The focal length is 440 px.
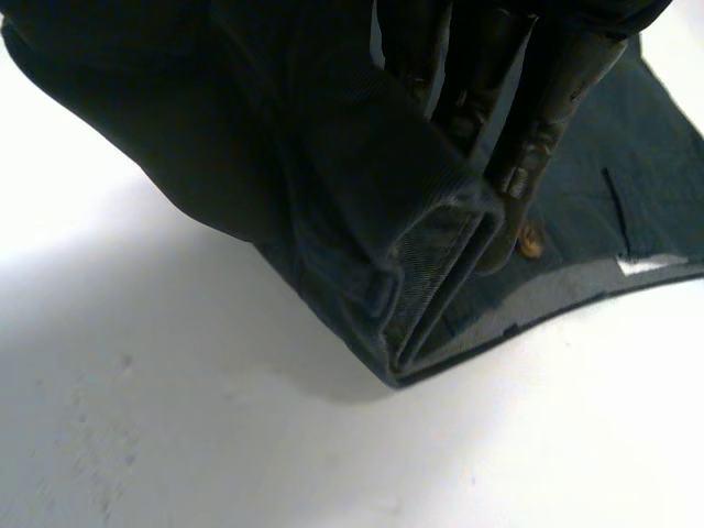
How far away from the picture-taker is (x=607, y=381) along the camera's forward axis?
36.2cm

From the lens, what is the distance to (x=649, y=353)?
377 mm

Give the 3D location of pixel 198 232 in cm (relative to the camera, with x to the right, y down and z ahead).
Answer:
(-11.5, -2.1, 33.3)

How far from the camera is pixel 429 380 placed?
340 mm

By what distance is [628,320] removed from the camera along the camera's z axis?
38.1 cm

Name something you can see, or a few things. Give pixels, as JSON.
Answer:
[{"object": "doubled waistband", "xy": [440, 265]}]

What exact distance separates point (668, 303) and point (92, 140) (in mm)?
510

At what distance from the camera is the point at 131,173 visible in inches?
13.06

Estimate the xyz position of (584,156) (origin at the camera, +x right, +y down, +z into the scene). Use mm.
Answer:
(224, -98, 408)

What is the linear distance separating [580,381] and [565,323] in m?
0.048

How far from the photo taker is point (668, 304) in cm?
39.3

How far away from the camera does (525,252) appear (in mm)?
360

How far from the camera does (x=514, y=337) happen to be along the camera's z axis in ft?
1.165

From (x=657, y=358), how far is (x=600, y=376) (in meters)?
0.062
